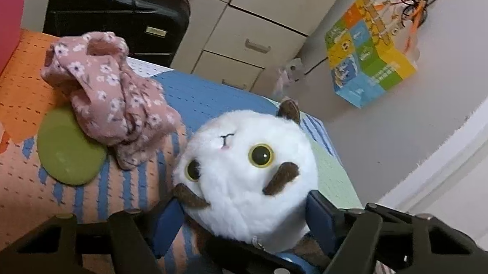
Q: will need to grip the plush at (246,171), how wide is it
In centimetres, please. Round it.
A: about 7 centimeters
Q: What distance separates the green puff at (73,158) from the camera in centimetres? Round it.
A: about 14 centimeters
